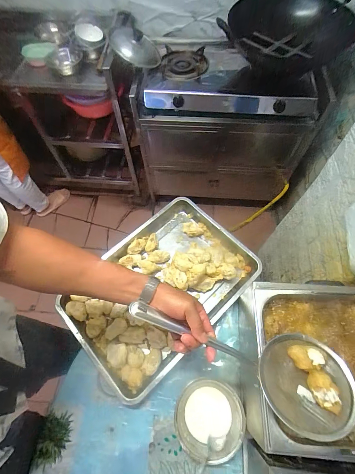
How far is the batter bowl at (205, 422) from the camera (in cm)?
53.3
